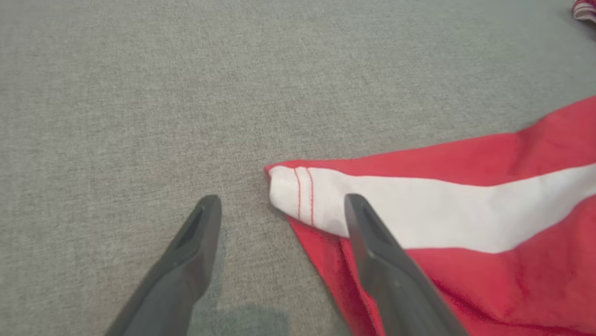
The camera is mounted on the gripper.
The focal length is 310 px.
Where along the depth axis is the garment at pixel 550,268, counting from the camera in millimeters?
Answer:
116
Can you estimate how far the garment at pixel 550,268 is from the spot at 69,161 in millimeters?
Answer:
198
Can you see whether the spot at 77,121 or the spot at 468,289 is farther from the camera?
Answer:
spot at 77,121
